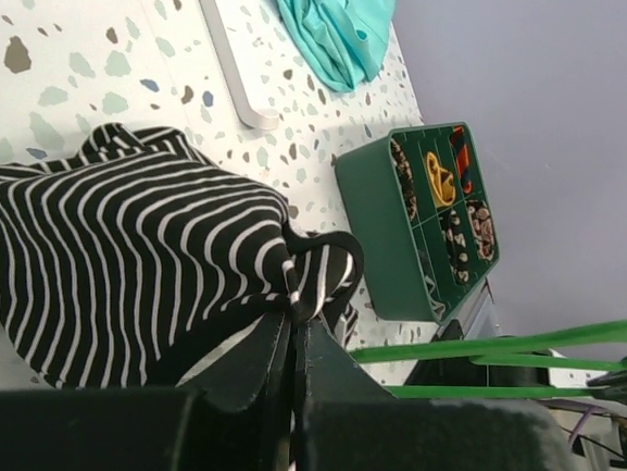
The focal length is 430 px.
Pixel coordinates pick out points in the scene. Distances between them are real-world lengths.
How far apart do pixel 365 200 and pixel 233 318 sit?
1.220 feet

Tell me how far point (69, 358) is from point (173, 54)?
0.882ft

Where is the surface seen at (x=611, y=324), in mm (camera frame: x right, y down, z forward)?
(140, 42, 195)

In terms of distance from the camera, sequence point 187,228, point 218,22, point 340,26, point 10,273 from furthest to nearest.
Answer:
point 340,26 → point 218,22 → point 10,273 → point 187,228

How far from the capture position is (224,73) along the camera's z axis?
0.405m

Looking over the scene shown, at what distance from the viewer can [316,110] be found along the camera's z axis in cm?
51.6

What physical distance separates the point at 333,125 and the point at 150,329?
0.412 metres

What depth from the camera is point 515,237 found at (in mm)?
798

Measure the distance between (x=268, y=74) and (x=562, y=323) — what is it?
72.0cm

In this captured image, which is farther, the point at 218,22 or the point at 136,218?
the point at 218,22

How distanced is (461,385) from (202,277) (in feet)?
1.762

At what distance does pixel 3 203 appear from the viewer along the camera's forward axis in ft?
0.661

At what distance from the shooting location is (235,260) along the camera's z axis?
0.150 m

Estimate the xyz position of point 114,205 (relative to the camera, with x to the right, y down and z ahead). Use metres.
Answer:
(-0.084, -0.013, 0.180)

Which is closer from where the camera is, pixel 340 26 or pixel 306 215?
pixel 306 215

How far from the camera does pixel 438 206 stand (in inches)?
23.24

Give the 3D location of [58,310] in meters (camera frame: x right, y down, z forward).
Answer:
(-0.122, 0.036, 0.204)

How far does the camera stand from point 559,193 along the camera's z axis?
72.9 cm

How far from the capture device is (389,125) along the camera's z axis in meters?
0.660

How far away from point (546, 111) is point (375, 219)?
420 millimetres

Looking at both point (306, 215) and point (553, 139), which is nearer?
point (306, 215)

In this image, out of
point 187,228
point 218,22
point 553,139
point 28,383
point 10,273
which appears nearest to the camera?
point 187,228

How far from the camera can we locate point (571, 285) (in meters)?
0.772
